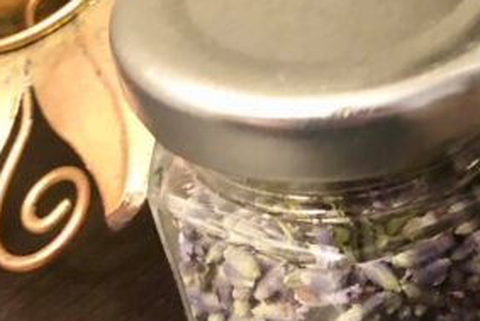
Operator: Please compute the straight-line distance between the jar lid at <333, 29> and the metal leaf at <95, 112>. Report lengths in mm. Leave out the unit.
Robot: 48
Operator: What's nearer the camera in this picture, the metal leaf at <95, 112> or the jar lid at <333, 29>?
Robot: jar lid
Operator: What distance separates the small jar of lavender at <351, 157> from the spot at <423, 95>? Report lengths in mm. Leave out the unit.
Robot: 10
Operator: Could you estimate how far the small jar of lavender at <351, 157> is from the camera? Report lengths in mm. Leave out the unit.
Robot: 204
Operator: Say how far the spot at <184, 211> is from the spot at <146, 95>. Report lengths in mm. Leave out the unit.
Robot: 20
